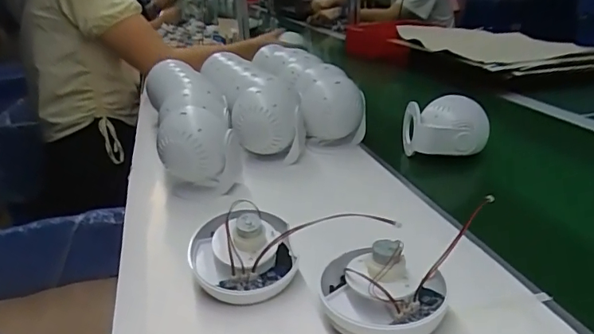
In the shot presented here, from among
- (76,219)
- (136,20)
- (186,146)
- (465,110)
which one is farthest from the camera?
(136,20)

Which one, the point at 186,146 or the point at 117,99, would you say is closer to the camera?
the point at 186,146

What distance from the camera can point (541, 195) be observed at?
2.313 ft

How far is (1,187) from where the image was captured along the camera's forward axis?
1.79 m

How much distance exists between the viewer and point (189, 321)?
43.4 cm

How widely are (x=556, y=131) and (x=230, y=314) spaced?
60.8 cm

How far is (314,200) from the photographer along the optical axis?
2.264 ft

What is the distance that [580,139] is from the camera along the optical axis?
0.74 m

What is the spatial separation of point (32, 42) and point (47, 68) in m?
0.07

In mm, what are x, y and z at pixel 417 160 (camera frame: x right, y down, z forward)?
(191, -11, 747)

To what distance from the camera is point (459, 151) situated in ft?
2.37

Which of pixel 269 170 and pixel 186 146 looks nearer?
pixel 186 146

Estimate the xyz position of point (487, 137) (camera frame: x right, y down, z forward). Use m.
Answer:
(0.287, -0.044, 0.710)

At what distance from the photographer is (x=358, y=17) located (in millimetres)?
2537

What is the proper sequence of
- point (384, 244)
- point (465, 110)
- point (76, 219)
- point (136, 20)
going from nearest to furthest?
point (384, 244) < point (465, 110) < point (76, 219) < point (136, 20)

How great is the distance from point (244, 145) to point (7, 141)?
4.416 ft

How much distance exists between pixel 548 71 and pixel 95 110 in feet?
3.53

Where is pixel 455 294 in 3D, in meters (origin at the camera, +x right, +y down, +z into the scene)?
(0.144, 0.116, 0.428)

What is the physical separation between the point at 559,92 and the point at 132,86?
107.3 cm

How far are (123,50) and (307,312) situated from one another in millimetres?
972

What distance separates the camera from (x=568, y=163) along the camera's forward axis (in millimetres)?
713

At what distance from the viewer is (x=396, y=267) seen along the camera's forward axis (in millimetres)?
391

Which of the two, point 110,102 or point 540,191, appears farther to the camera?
point 110,102
